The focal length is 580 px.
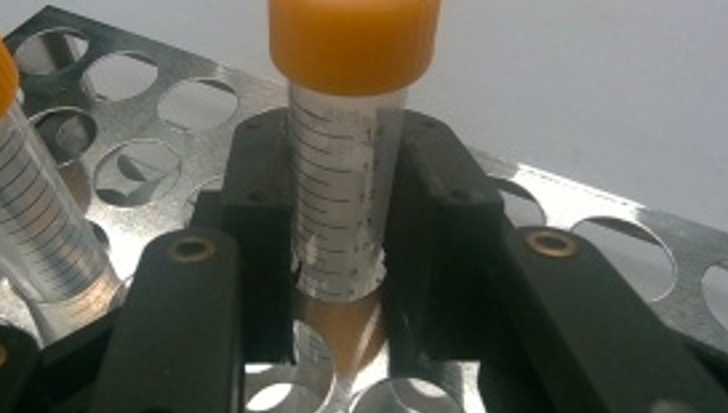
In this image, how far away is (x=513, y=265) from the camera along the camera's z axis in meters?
0.07

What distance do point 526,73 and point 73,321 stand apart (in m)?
0.21

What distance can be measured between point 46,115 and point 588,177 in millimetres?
181

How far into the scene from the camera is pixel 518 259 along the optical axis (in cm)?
7.3

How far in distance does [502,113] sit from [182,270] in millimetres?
193

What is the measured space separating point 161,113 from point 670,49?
231 millimetres

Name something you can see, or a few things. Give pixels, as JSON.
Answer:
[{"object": "clear tube", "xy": [342, 177]}, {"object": "metal rack", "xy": [665, 273]}]

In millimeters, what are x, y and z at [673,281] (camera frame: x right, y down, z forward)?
(55, 13, 112)

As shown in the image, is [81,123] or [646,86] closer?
[81,123]

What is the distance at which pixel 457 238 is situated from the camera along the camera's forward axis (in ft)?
0.26

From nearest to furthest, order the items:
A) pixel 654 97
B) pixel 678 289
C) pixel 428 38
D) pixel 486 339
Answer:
pixel 428 38 < pixel 486 339 < pixel 678 289 < pixel 654 97

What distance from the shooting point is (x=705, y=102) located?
0.25 metres

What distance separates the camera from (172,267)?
0.07 meters

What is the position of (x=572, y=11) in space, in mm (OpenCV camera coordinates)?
(98, -93, 281)

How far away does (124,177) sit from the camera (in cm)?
11.8

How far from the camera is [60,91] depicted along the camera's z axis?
0.426ft

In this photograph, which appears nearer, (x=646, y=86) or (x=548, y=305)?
(x=548, y=305)

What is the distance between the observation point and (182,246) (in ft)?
0.23
